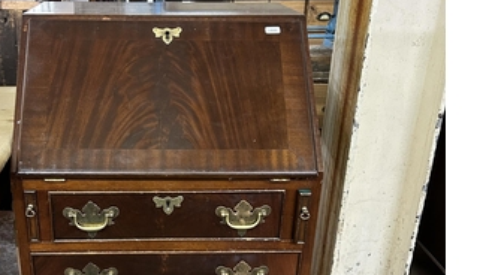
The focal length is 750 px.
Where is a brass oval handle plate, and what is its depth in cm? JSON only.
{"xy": [243, 215], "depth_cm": 137.1}
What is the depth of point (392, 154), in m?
1.856
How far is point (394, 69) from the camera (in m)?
1.761
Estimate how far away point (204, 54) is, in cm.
136.7
